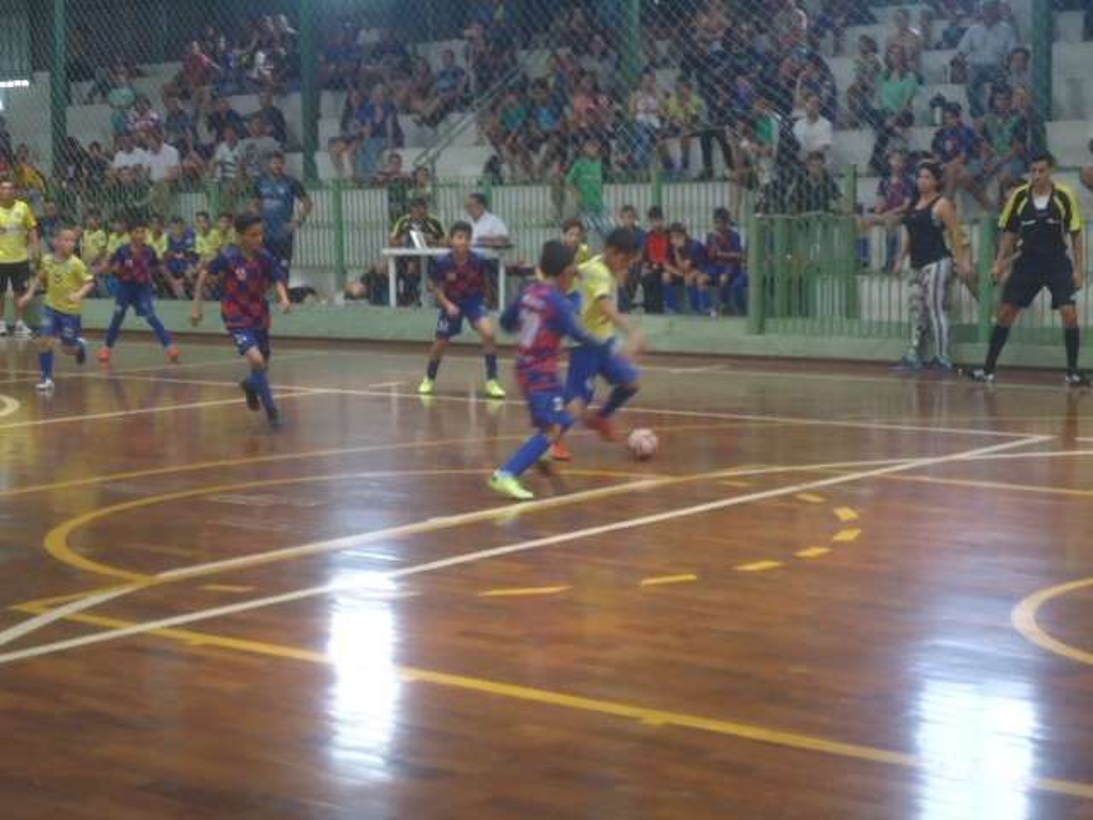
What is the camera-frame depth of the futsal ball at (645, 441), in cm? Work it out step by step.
Edges: (643, 427), (643, 460)
Physical size parallel to the image plane ≈ 22.3 cm
Apparent size = 460 - 427 = 33 px
Focal length ≈ 1950 px
Distance from the camera = focal length × physical size / apparent size = 1950 × 22.3 / 33 = 1317.7 cm
